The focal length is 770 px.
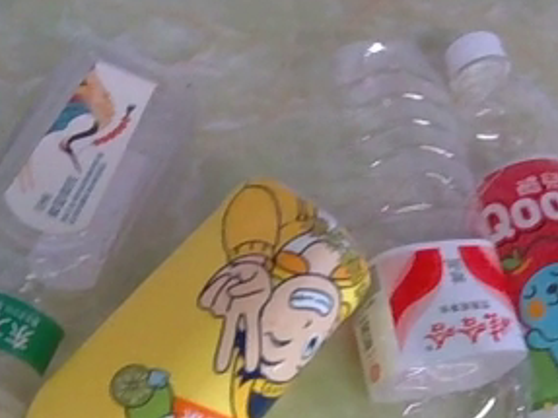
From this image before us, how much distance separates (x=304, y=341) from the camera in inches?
10.82

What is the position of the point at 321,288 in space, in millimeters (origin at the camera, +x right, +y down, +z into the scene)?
(16, 29, 276)

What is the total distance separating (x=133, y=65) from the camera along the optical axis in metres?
0.323

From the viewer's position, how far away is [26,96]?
0.378 metres

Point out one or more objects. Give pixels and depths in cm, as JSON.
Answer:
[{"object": "yellow bottle", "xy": [191, 395], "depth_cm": 25.1}]

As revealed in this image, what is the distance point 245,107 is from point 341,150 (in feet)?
0.173

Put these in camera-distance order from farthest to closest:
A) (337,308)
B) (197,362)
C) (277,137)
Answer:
1. (277,137)
2. (337,308)
3. (197,362)

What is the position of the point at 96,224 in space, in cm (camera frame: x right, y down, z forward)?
(-6.7, 0.6, 28.8)

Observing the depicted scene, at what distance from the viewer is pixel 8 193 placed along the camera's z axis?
28.6 cm

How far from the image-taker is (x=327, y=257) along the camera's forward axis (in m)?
0.277

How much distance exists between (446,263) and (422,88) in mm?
87

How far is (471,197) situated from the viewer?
0.320 m

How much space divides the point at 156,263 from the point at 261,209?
0.267ft

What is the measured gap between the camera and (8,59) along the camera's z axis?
0.386m

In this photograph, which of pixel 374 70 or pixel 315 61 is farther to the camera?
pixel 315 61

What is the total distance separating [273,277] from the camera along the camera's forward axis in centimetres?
26.9

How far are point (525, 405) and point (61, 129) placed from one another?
0.684 feet

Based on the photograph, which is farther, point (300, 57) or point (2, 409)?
point (300, 57)
